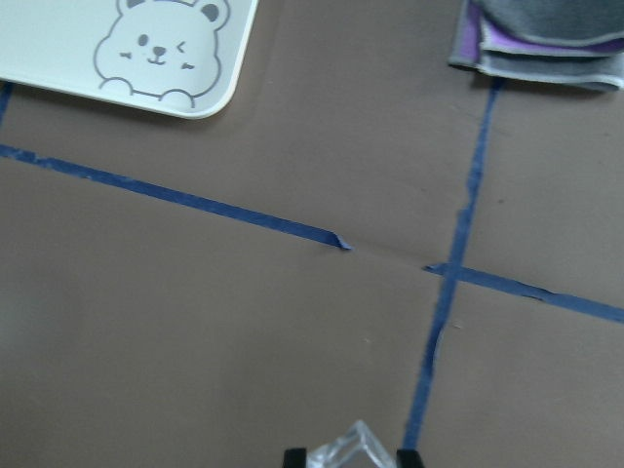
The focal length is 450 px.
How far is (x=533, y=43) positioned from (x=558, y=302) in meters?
0.185

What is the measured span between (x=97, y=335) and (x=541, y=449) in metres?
0.331

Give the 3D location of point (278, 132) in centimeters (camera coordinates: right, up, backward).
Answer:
(-2.7, 7.8, -35.2)

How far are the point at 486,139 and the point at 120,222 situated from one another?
0.946 feet

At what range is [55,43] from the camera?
15.23 inches

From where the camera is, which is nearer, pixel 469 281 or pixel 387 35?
pixel 469 281

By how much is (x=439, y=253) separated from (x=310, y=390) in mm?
136

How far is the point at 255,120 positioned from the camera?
35.5cm

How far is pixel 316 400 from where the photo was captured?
323 millimetres

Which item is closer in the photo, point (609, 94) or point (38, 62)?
point (609, 94)

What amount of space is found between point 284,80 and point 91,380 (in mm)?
278

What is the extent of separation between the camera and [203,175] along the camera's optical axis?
1.166ft

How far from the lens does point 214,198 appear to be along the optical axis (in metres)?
0.352

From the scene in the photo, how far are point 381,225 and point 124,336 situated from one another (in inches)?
8.45

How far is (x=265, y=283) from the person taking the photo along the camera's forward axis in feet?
1.111

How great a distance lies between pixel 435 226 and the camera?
327 millimetres

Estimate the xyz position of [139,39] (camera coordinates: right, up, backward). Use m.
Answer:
(-0.145, 0.161, -0.376)

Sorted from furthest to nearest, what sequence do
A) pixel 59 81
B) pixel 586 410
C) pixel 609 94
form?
pixel 59 81 → pixel 609 94 → pixel 586 410

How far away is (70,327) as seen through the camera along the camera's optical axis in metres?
0.355

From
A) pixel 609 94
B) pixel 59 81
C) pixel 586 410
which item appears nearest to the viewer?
pixel 586 410

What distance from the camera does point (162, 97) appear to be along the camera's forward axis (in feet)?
1.203

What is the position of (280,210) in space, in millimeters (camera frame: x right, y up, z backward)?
(-25, 17, -344)

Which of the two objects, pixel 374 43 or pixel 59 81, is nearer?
pixel 374 43
